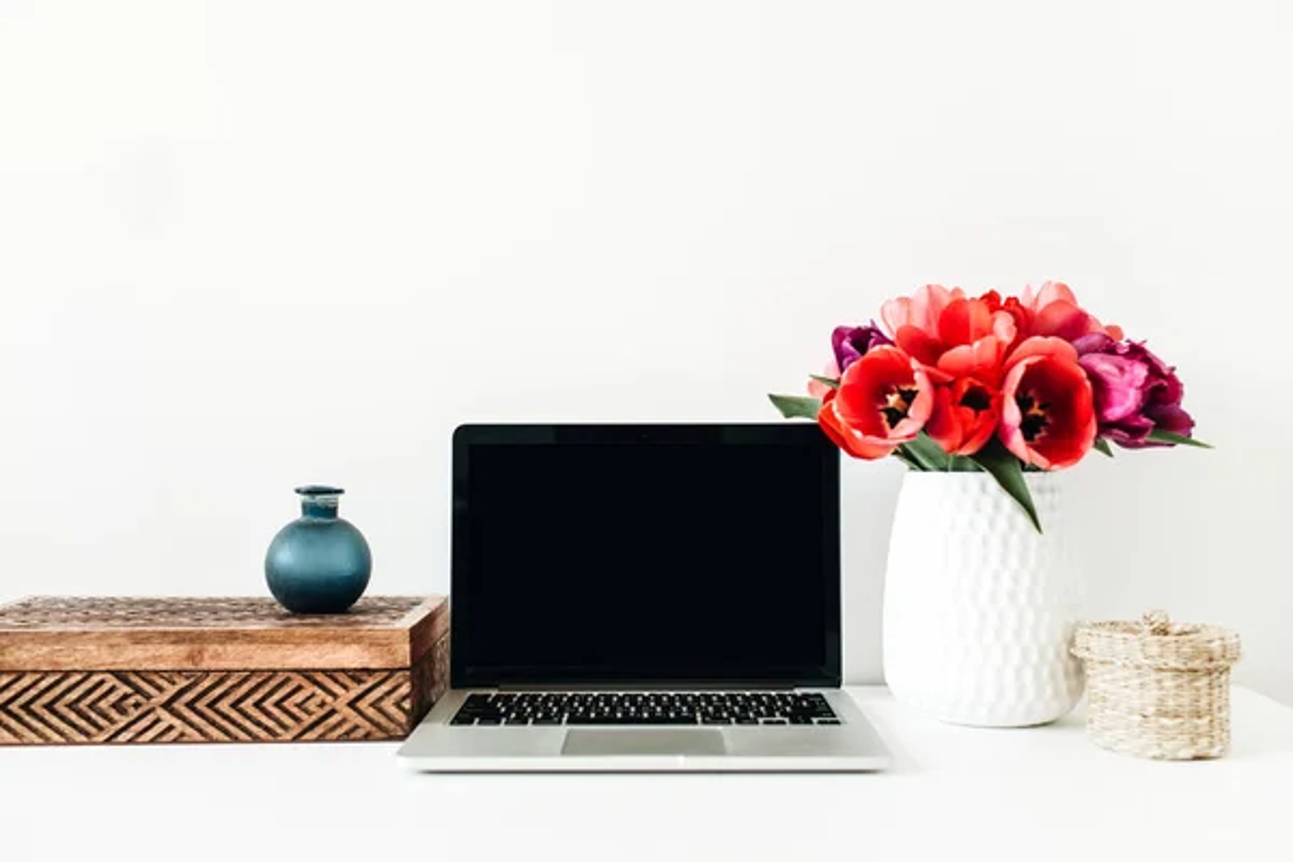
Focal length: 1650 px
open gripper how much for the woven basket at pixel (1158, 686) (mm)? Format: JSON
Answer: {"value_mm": 120}
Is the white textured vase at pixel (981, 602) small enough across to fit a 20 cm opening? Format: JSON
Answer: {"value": true}
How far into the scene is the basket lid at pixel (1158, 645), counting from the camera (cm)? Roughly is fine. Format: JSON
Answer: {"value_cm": 117}
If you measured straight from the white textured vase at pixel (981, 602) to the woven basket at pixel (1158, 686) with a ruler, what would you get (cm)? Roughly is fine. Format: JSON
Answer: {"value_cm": 15}
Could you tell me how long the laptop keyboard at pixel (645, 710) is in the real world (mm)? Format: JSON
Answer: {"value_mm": 283}
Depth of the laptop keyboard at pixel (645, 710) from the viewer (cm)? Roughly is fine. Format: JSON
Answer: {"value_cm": 126}
